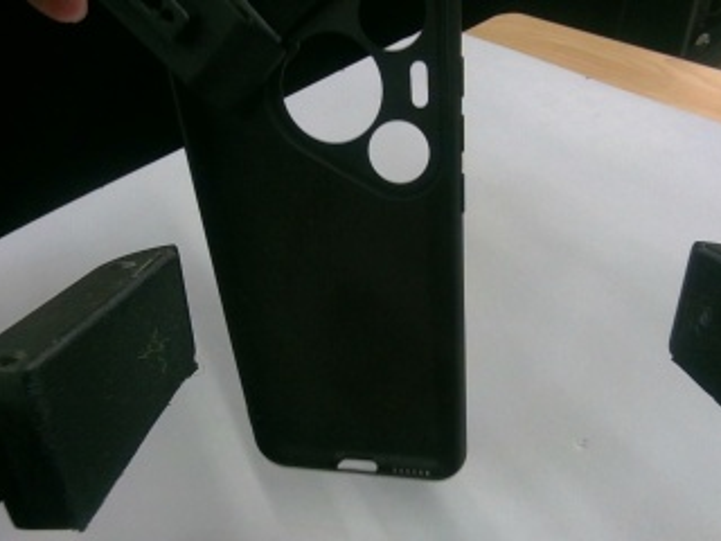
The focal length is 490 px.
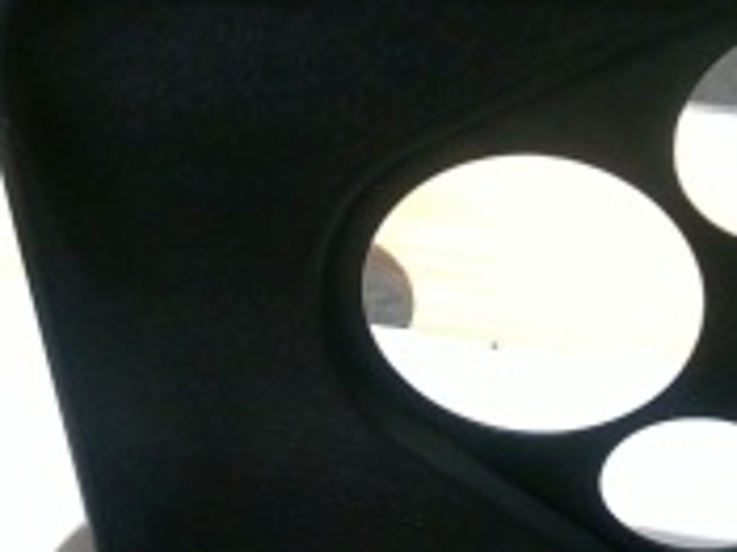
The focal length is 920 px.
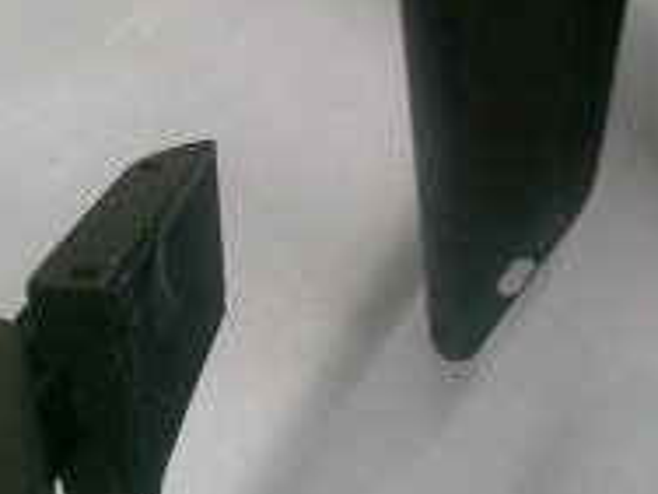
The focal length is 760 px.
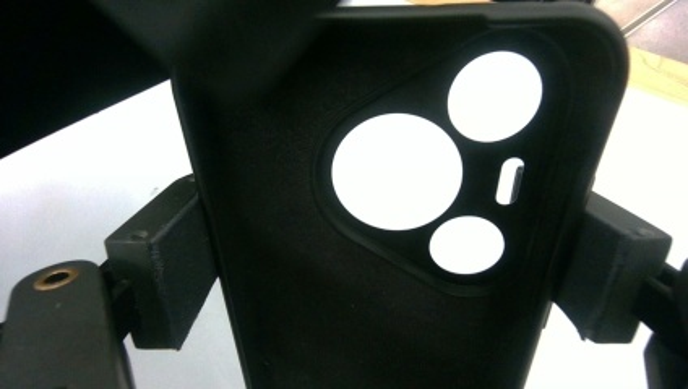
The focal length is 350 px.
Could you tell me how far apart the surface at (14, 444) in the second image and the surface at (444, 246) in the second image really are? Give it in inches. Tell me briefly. About 5.0 inches, straight-line.
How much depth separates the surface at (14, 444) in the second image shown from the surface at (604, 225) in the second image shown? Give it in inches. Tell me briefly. About 1.8 inches.
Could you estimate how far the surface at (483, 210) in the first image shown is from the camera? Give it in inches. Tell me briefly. I'd estimate 12.5 inches.
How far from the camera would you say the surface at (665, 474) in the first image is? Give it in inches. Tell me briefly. It's about 7.5 inches away.
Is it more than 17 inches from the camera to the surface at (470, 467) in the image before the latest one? no
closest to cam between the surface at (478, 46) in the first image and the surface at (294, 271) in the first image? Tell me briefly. The surface at (294, 271) in the first image is in front.
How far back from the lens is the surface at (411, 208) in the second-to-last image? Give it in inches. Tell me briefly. Roughly 10.7 inches from the viewpoint.
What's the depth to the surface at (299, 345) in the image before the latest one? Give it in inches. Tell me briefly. It's about 9.3 inches away.
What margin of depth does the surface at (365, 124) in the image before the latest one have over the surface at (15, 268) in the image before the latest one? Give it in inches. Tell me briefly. 2.4 inches more distance.
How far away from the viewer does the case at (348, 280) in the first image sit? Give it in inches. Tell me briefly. Maybe 5.9 inches.
